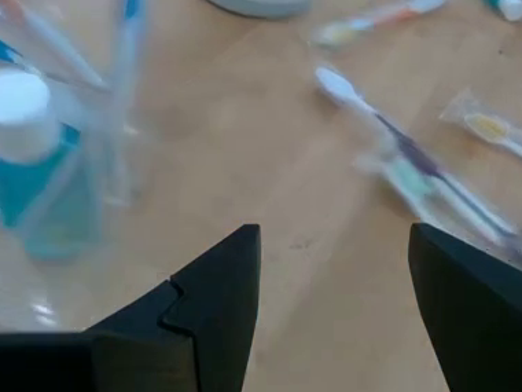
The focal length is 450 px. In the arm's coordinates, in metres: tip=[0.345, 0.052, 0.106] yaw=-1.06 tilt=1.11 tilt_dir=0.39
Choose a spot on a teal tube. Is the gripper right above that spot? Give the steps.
Teal tube: pixel (25, 178)
Going straight down, the gripper lands at: (253, 376)
Gap right in the picture ~ -0.094 m
Gap up in the picture ~ 0.038 m
Picture right, in the arm's axes = (cos(yaw), sin(yaw)) = (cos(-1.06), sin(-1.06)) = (0.489, -0.872)
Picture up, in the arm's axes = (-sin(yaw), cos(yaw)) = (0.872, 0.489)
Move = gap right * picture right + gap up * picture up = -0.094 * (0.489, -0.872) + 0.038 * (0.872, 0.489) = (-0.013, 0.101) m
New position = tip + move = (0.345, 0.052) + (-0.013, 0.101) = (0.332, 0.153) m
Length of the move = sqrt((-0.013)**2 + 0.101**2) = 0.102 m
Lined up (within 0.02 m)? 0.102 >= 0.02, so no
